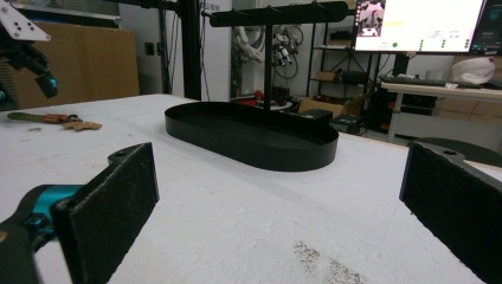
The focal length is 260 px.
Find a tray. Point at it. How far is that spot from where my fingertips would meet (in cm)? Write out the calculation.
Where the fingertips would meet: pixel (271, 161), depth ≈ 11.2 cm
Tray: pixel (287, 150), depth ≈ 29.0 cm
Forward = object depth − fingertip depth = 29.0 − 11.2 = 17.8 cm
Right of the fingertips ≈ 3.2 cm
Down from the fingertips ≈ 0.1 cm
Straight-line distance = √(forward² + right² + down²) = √(17.8² + 3.2² + 0.1²) = 18.1 cm
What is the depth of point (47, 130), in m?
0.411
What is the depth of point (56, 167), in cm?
28.9
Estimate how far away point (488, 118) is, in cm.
179.8
